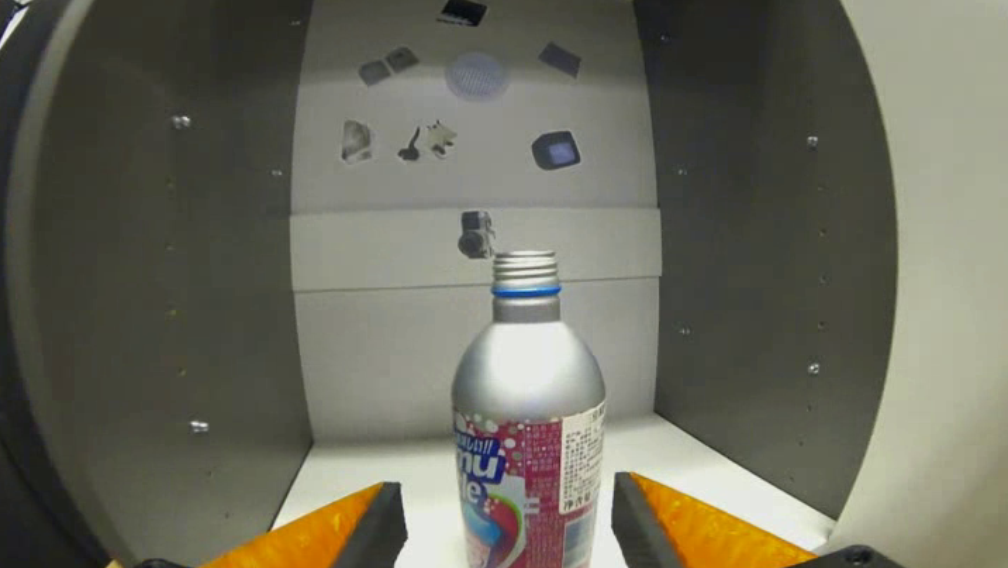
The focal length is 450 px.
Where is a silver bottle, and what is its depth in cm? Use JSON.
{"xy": [528, 446], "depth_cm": 15.2}
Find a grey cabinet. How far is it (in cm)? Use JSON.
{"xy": [165, 262], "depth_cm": 16.8}
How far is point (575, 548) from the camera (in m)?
0.165
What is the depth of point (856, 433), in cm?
18.9
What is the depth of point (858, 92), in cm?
17.3
